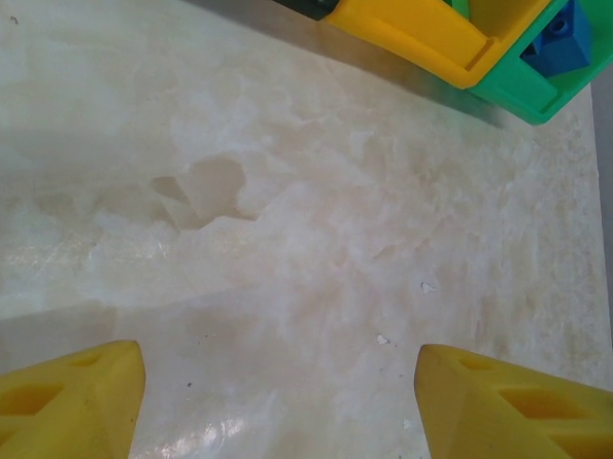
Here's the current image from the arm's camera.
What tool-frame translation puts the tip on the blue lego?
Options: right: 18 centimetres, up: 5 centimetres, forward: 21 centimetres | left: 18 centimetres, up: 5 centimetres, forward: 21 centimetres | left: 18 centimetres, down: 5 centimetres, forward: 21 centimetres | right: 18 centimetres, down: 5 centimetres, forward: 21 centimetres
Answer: right: 18 centimetres, up: 5 centimetres, forward: 21 centimetres
